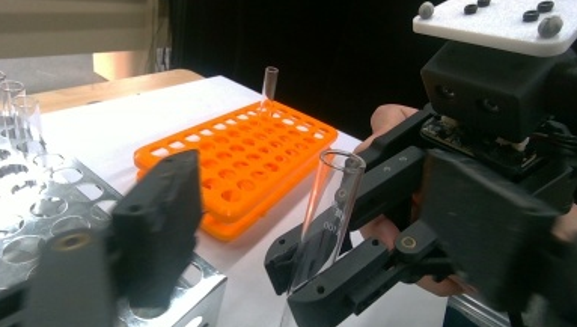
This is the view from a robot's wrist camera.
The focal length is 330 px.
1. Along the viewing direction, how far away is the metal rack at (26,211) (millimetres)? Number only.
186
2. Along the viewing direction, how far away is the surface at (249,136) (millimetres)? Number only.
379
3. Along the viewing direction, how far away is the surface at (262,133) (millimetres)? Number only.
394
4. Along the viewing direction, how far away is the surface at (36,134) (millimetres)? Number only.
248
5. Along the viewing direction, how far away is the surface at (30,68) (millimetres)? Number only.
1903
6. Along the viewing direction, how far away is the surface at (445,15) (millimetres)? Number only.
126
